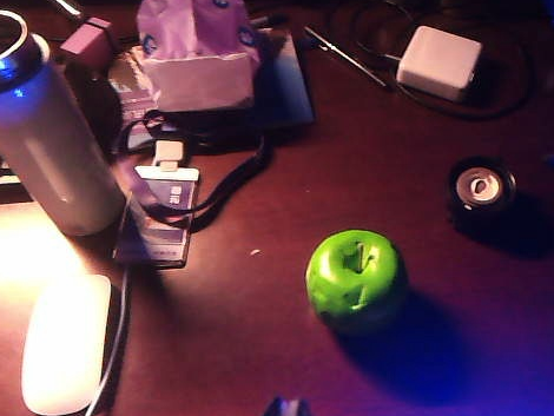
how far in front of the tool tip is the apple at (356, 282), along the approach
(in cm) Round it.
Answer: About 25 centimetres.
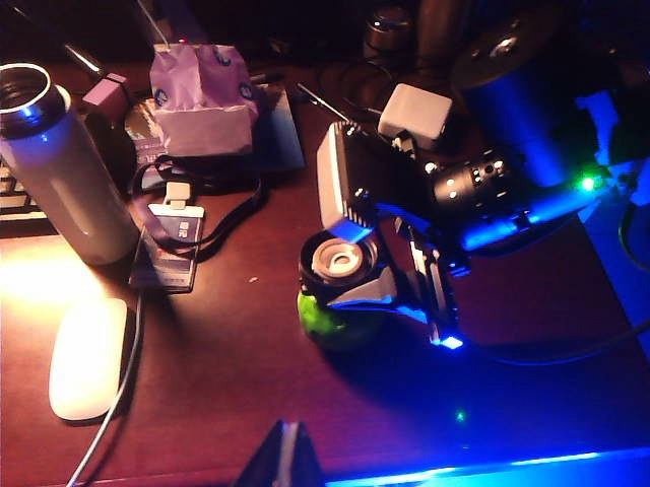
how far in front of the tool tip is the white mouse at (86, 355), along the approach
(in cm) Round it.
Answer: About 25 centimetres.
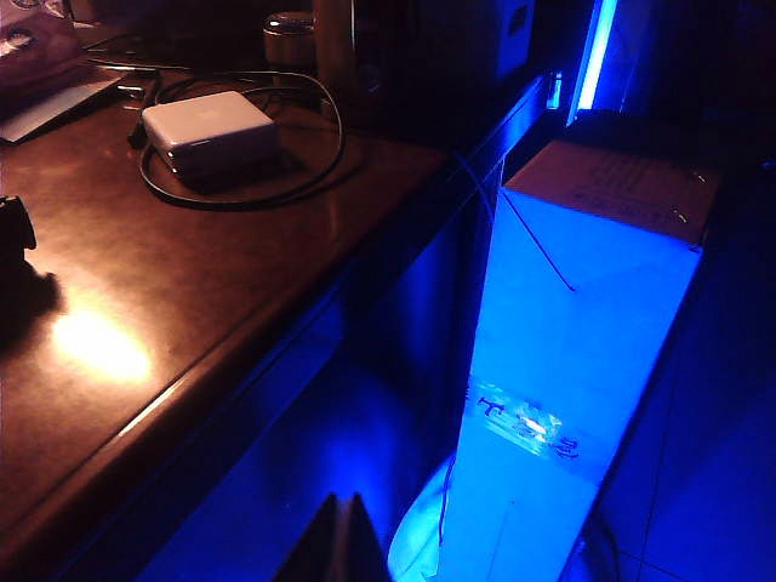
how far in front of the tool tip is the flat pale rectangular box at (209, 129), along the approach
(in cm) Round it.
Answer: About 33 centimetres.
